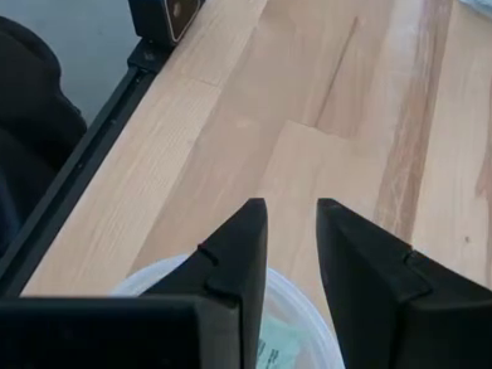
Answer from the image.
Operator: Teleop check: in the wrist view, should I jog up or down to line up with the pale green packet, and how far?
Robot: down: 3.6 inches
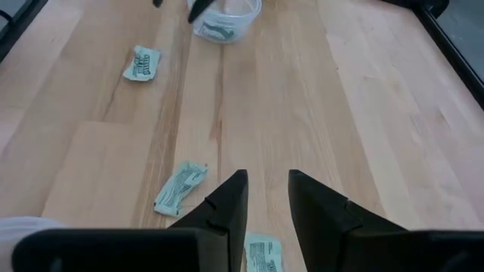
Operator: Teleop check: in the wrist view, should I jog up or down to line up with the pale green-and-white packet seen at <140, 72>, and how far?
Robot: up: 1.1 inches
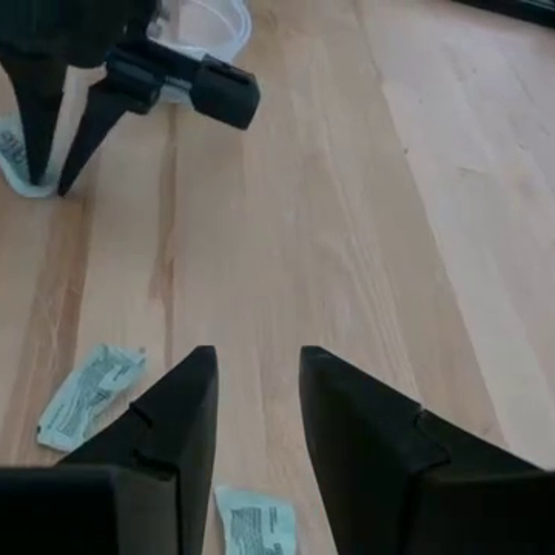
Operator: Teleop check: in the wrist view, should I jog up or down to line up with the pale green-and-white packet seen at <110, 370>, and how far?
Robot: down: 2.5 inches
